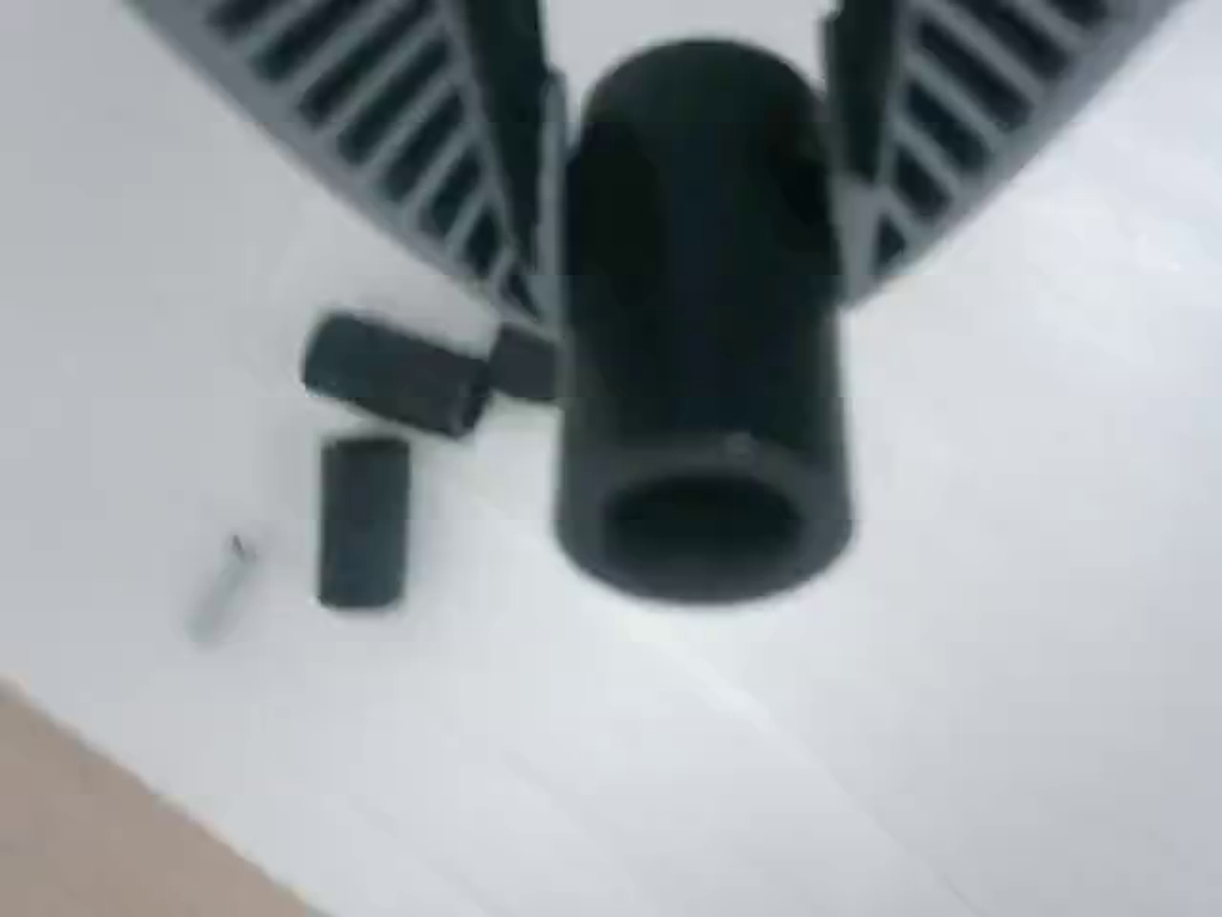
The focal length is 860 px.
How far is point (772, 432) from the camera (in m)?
0.10
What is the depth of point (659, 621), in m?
0.31
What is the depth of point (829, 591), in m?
0.32
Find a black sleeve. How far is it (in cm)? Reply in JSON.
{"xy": [703, 342], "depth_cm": 10.3}
